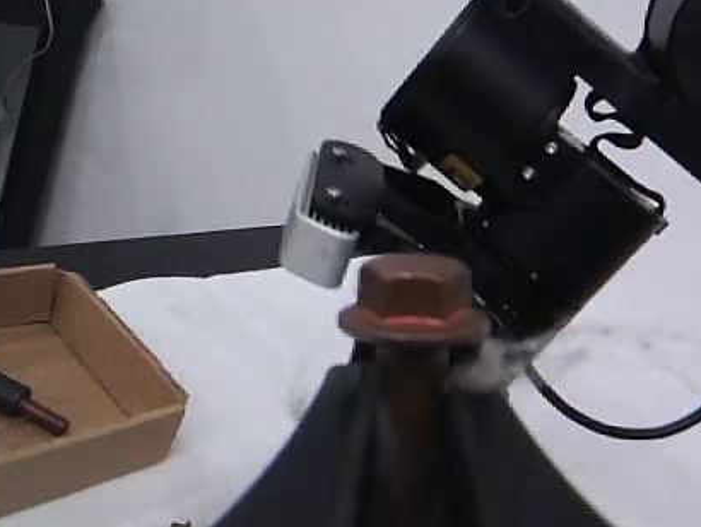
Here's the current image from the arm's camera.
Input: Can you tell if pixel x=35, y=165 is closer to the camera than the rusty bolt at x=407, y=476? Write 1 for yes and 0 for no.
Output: 0
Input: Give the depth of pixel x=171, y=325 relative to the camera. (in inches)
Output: about 24.7 in
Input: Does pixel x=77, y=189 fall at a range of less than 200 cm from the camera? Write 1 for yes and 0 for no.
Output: 1
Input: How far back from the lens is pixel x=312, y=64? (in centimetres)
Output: about 107.4 cm
